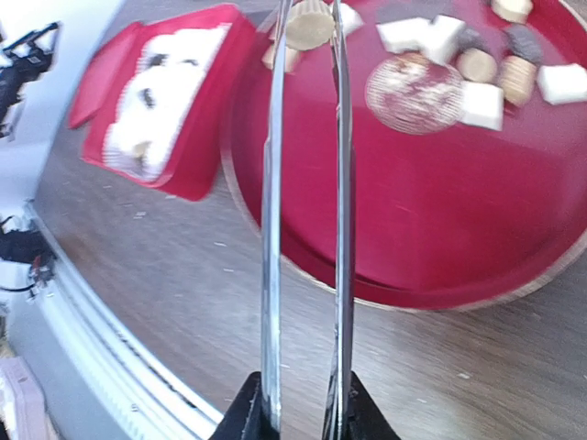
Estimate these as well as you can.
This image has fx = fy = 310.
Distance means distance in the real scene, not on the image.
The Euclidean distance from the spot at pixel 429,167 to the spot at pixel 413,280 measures 0.07m.
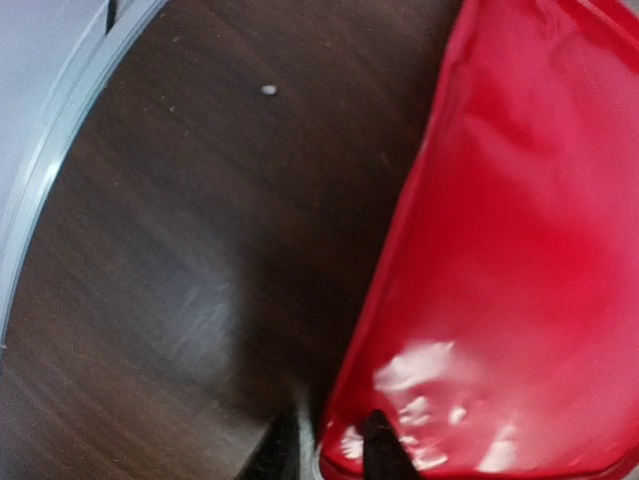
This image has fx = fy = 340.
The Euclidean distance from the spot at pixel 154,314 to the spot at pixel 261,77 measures 0.07m.
